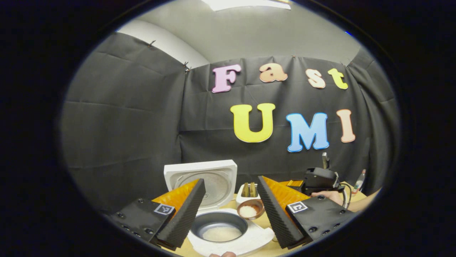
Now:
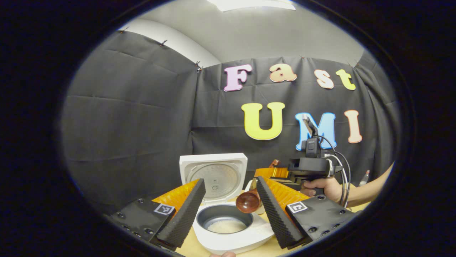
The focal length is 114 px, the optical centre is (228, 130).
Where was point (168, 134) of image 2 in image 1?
[156, 139]
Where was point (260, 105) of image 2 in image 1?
[249, 107]
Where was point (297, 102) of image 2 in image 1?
[288, 102]
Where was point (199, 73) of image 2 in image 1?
[187, 74]
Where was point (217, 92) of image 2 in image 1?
[205, 94]
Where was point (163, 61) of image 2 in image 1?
[150, 62]
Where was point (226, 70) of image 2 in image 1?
[214, 70]
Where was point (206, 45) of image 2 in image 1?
[195, 46]
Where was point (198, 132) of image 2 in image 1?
[186, 135]
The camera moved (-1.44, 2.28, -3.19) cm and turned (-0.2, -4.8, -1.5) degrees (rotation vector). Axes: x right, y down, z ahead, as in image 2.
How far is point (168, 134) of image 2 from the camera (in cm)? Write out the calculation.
Same point in image 1: (156, 139)
Lens distortion: too large to triangulate
Depth ≈ 87.2 cm
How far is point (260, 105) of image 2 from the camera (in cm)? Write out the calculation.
Same point in image 1: (249, 107)
Lens distortion: small
Corrected for the turn = (249, 107) rotated by (0.2, 4.8, 1.5) degrees = (260, 107)
Parallax in y = 107 − 105 = 2 px, too small to triangulate
Depth ≈ 94.0 cm
